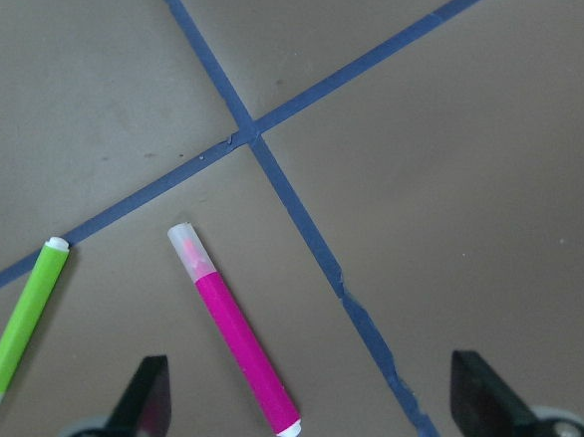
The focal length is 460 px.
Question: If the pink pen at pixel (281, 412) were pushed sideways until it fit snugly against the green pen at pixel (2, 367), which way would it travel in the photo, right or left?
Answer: left

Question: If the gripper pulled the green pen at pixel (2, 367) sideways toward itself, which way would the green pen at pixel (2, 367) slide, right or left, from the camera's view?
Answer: right

